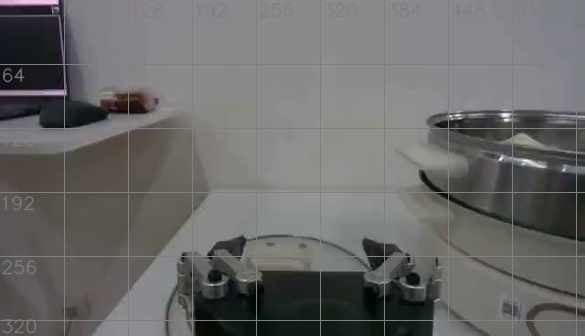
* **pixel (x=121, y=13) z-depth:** 67.4 centimetres
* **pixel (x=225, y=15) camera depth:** 65.6 centimetres
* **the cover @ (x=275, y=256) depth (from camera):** 45.3 centimetres
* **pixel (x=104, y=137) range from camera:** 46.1 centimetres
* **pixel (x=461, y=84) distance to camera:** 65.4 centimetres
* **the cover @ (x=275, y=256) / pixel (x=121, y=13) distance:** 64.0 centimetres
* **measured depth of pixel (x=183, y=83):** 71.0 centimetres
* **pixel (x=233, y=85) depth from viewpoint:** 70.1 centimetres
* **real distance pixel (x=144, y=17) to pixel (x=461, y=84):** 71.8 centimetres
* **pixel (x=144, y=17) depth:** 67.3 centimetres
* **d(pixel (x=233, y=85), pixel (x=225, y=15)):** 15.0 centimetres
